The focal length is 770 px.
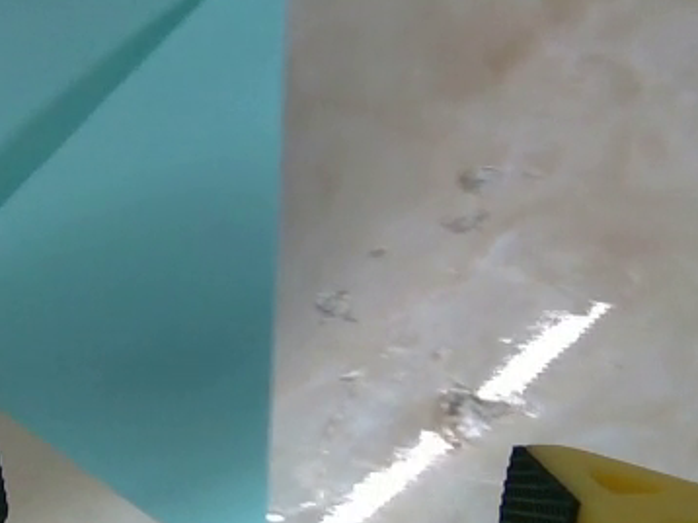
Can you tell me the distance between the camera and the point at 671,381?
20.6 centimetres

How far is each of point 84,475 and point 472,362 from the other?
0.094m

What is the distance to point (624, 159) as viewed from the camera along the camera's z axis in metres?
0.201

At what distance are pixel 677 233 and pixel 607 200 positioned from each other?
0.068ft

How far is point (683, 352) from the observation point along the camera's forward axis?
206mm

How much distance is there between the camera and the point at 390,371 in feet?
0.614

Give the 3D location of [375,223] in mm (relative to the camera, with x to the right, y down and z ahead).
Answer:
(6, -9, 185)

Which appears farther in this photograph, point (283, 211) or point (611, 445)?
point (611, 445)

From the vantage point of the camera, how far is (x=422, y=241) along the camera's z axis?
18.8 cm

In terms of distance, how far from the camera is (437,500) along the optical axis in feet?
0.626

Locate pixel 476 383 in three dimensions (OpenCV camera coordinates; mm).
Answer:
(30, 29, 193)

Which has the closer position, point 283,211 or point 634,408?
point 283,211

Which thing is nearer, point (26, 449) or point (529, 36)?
point (26, 449)

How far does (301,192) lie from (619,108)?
0.277ft

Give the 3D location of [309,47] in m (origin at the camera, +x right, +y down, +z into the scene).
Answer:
(-0.010, -0.051, 0.180)

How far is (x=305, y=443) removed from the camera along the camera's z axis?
182 mm

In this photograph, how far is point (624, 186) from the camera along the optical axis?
201 millimetres

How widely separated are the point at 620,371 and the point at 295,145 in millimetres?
99

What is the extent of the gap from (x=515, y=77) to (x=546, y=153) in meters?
0.020

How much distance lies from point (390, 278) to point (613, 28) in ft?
0.282

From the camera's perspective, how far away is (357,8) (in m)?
0.183
